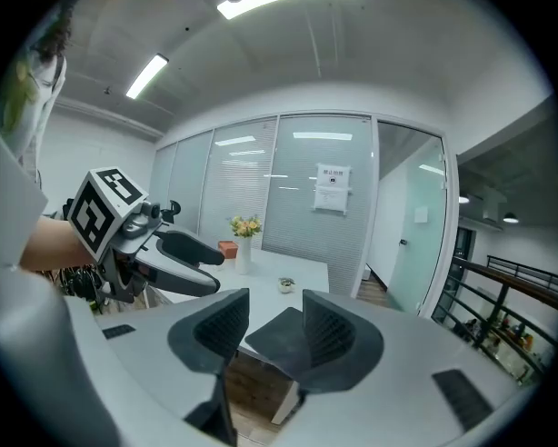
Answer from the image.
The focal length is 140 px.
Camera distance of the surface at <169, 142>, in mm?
It's 2205mm away.

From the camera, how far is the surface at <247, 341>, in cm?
About 32.8cm.

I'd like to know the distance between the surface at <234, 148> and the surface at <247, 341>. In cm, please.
Estimated: 194.7cm.

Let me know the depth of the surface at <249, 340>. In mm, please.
Close to 332mm.

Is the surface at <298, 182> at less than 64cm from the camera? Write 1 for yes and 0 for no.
0

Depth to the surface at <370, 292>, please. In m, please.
About 2.035m.

